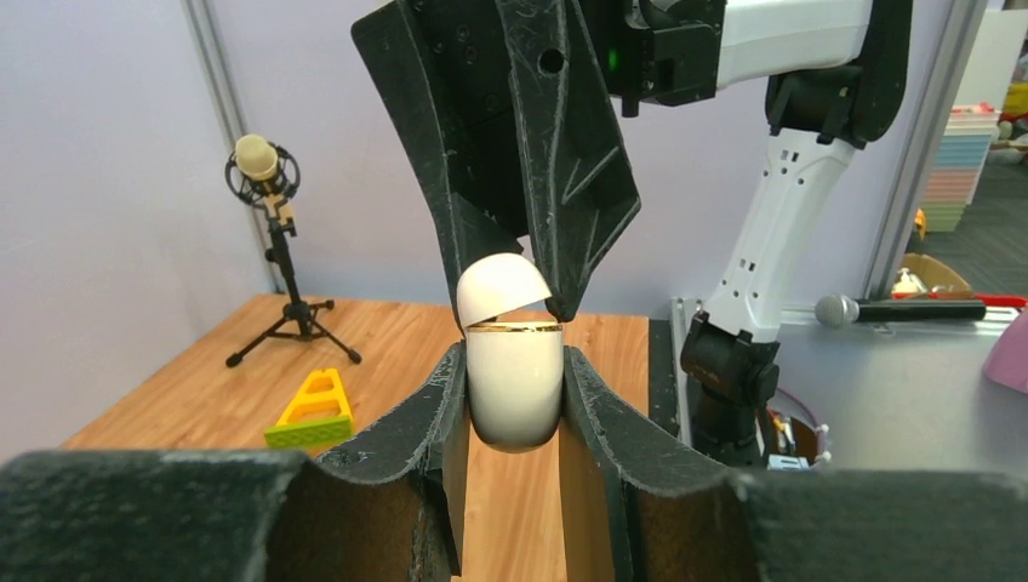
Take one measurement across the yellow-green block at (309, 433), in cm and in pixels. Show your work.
Physical size ≈ 9.7 cm
Opposite edges: (266, 440), (351, 427)
Size in pixels = sqrt((351 - 266)^2 + (440 - 427)^2) = 86 px
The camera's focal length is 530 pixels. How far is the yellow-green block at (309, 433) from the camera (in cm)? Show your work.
Depth = focal length * physical size / size in pixels = 530 * 9.7 / 86 = 59.8 cm
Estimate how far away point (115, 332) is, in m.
0.702
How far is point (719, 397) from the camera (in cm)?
54.5
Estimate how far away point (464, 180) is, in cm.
18.2
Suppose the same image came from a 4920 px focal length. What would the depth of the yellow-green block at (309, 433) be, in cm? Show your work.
Depth = focal length * physical size / size in pixels = 4920 * 9.7 / 86 = 554.9 cm
